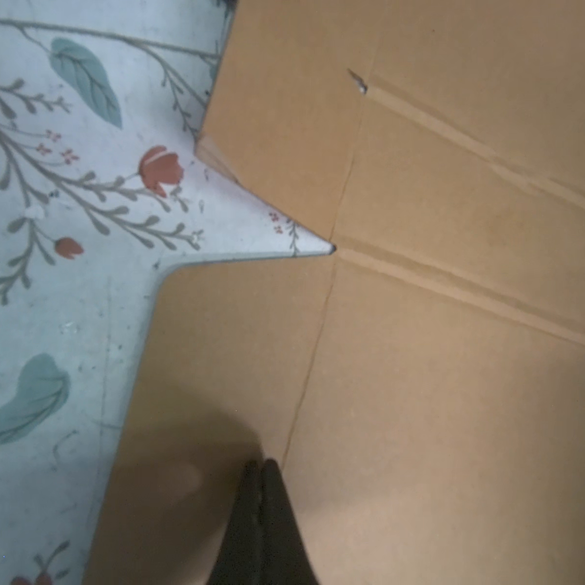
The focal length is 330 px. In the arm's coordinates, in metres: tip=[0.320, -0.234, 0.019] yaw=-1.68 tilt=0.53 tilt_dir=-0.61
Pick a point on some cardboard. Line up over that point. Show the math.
Cardboard: pixel (475, 437)
Spot straight below the gripper: (257, 473)
Error right in the image ≈ 0.077 m
Error up in the image ≈ 0.002 m
Image right, in the arm's axes = (cos(yaw), sin(yaw)) = (cos(-1.68), sin(-1.68)) = (-0.109, -0.994)
Image up, in the arm's axes = (-sin(yaw), cos(yaw)) = (0.994, -0.109)
Move = error right · image right + error up · image up = 0.077 · (-0.109, -0.994) + 0.002 · (0.994, -0.109) = (-0.006, -0.077) m
Goal = tip + move = (0.320, -0.234) + (-0.006, -0.077) = (0.314, -0.311) m
Distance to move = √((-0.006)² + (-0.077)²) = 0.077 m
Already lined up (within 0.02 m)? 0.077 ≥ 0.02, so no
